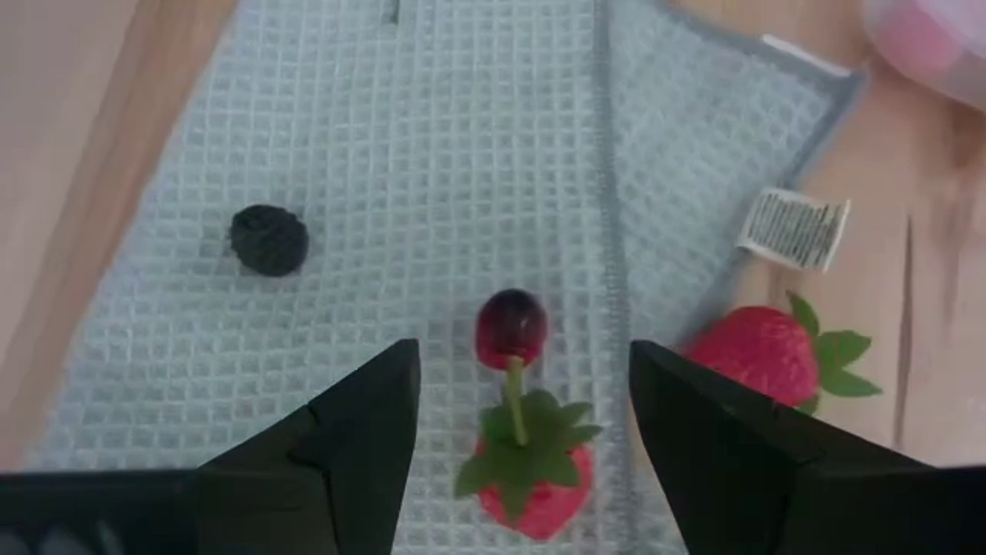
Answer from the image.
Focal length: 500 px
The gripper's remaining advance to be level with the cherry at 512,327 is 0.029 meters.
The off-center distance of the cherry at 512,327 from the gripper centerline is 0.005 meters left.
